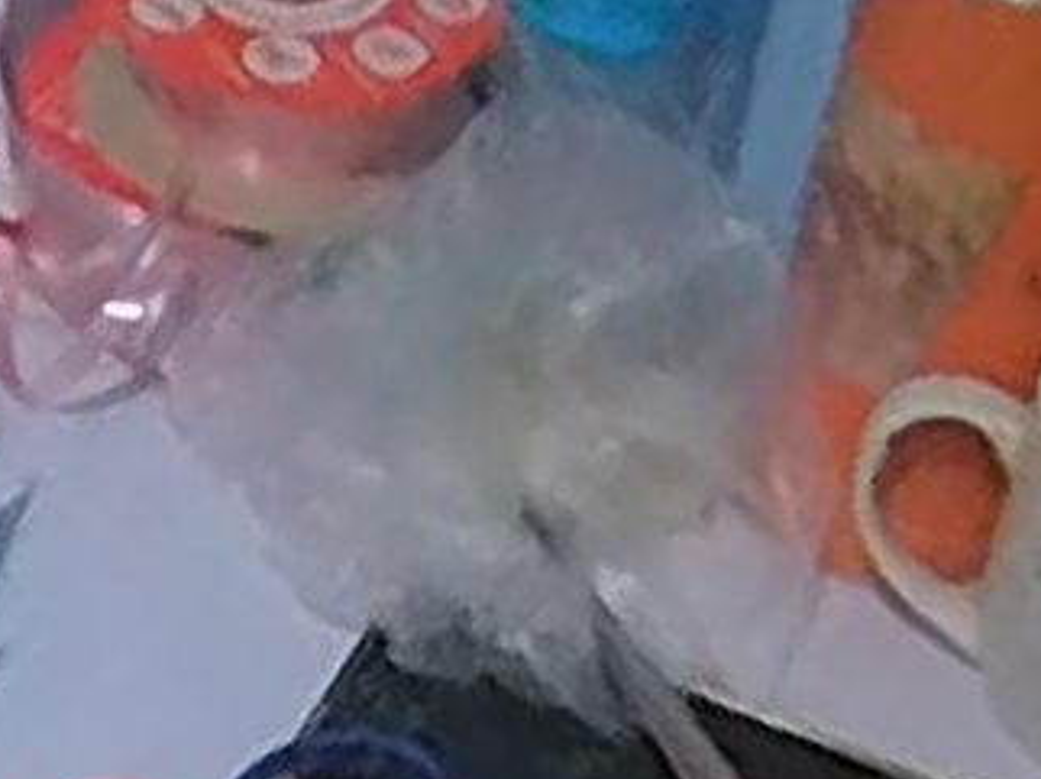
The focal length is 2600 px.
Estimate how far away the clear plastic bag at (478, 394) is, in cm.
60.1
